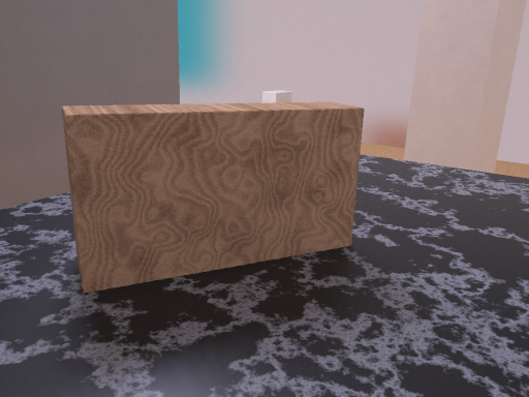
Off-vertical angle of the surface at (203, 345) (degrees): 90 deg
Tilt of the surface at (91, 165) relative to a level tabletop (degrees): 90 deg
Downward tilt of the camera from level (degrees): 17 deg
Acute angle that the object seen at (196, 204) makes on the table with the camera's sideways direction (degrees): 26 deg
